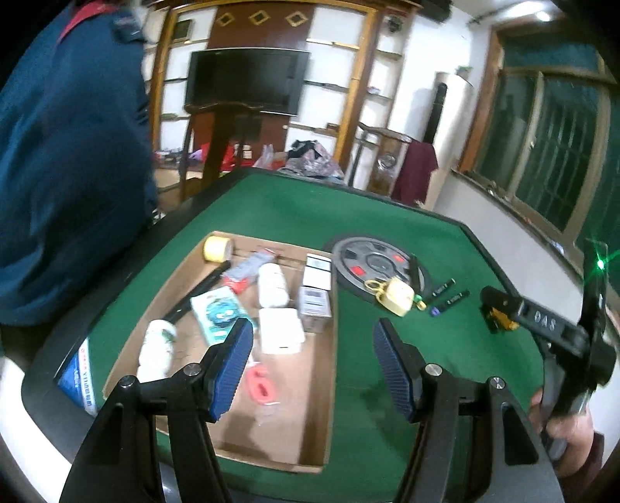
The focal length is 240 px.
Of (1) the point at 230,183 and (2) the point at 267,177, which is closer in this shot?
(1) the point at 230,183

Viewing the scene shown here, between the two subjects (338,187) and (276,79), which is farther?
(276,79)

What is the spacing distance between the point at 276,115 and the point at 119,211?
210.0cm

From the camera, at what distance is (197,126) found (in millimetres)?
1956

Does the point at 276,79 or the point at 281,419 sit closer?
the point at 281,419

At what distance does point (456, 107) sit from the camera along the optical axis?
1.39m

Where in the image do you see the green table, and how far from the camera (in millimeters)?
(387, 216), 655 millimeters

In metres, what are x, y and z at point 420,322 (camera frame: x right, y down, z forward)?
(0.174, 0.092, 0.339)

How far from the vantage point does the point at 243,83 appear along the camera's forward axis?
1.66 meters

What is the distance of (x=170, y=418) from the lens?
4.9 centimetres

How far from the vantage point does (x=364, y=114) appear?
73.00 inches

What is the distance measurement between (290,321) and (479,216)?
182.5 cm

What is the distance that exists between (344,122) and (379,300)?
2.04 metres

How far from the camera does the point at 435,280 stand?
0.44m

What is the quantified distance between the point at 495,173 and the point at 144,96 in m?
2.14

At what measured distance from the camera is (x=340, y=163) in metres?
2.10

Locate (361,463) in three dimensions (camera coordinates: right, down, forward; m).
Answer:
(0.050, 0.192, 0.165)

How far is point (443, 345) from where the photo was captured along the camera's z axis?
30.6 cm

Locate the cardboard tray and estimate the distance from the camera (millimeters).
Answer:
[321,387], 217 millimeters
